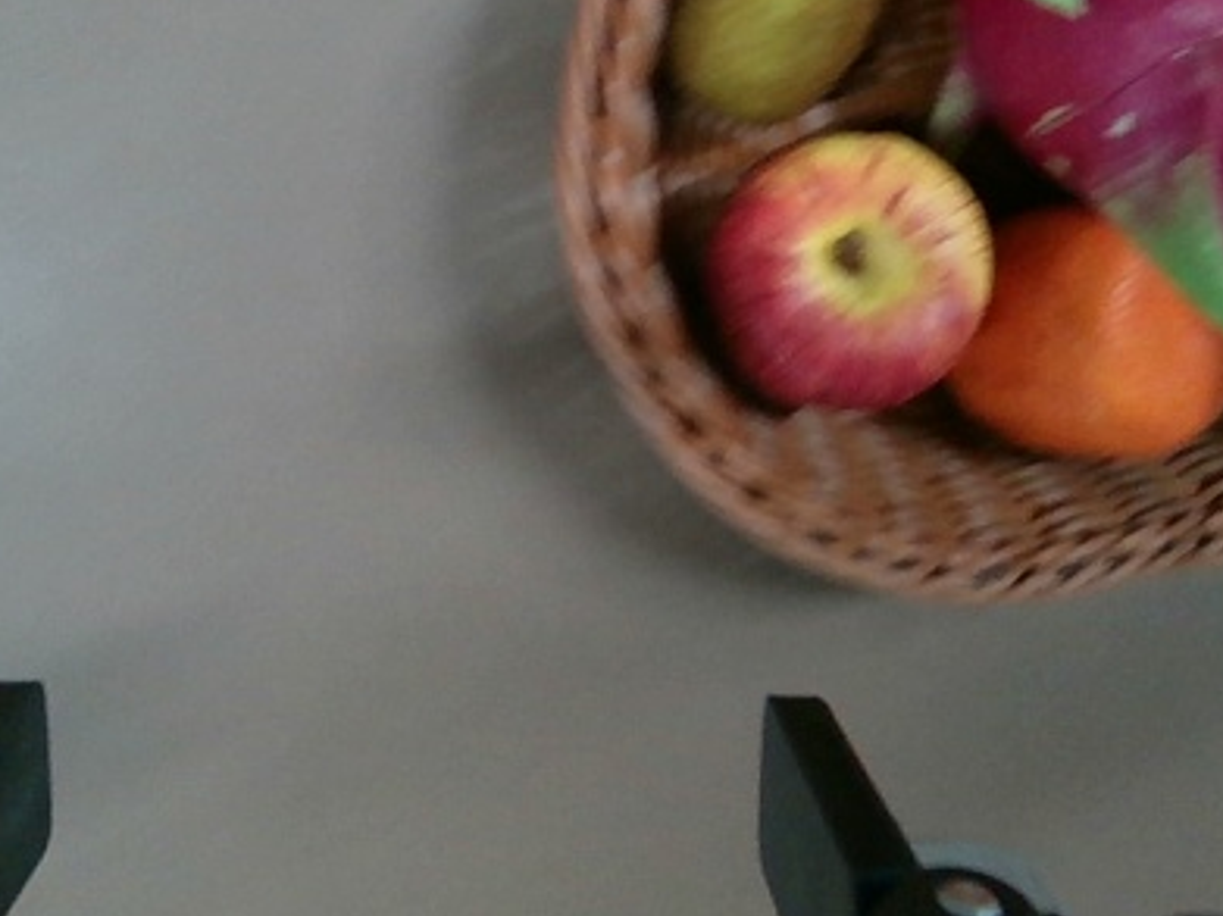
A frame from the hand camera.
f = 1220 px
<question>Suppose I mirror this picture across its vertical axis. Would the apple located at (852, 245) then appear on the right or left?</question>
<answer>left</answer>
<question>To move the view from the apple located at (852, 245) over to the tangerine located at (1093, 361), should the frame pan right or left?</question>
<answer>right</answer>
